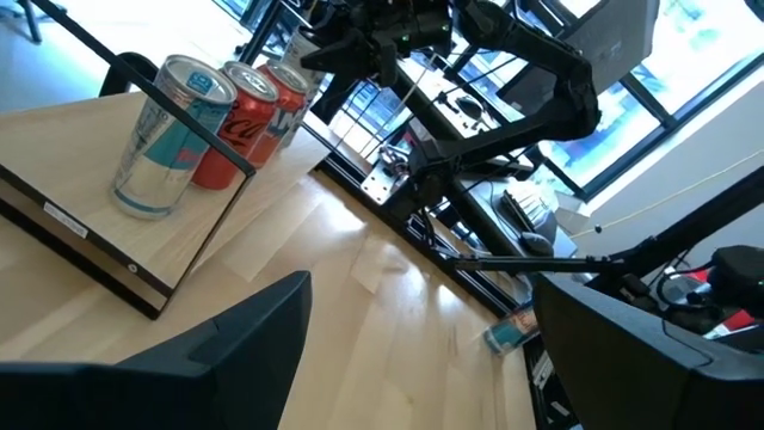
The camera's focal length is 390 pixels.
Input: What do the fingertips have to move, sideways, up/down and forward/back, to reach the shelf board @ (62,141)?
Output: 0.287 m left, 0.006 m up and 0.232 m forward
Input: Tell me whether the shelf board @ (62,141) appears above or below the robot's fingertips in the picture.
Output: above
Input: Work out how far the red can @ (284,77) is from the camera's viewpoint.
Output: 0.413 m
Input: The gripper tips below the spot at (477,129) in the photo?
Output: yes
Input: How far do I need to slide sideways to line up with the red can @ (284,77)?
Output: 0.120 m left
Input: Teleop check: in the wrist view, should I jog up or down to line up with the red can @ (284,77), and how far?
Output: 0.057 m up
